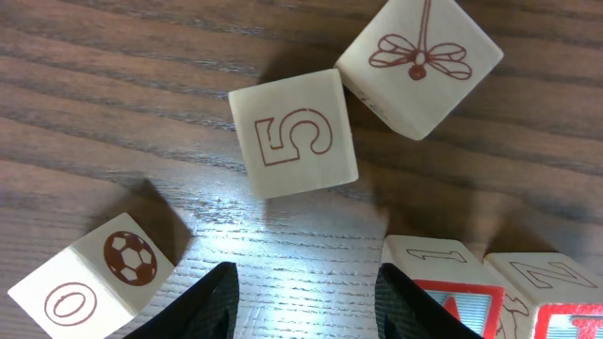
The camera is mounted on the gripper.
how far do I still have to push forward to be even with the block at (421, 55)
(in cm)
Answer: 0.9 centimeters
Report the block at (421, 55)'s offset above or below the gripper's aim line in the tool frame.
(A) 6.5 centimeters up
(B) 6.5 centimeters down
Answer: A
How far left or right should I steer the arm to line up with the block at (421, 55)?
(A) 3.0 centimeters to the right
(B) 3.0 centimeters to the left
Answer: A
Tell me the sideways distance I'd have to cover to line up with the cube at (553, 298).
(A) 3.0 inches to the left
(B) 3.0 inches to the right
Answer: B
